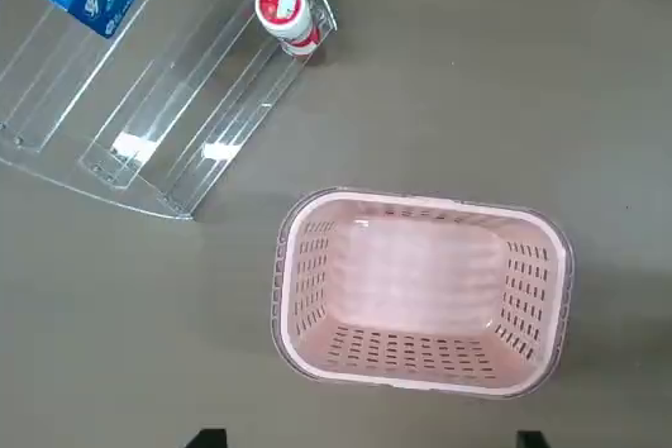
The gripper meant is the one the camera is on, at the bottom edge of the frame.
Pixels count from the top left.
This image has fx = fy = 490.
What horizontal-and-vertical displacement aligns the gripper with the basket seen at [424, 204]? It needs 26 mm to the right and 82 mm up.
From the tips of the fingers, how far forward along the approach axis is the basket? I'd say 349 mm.
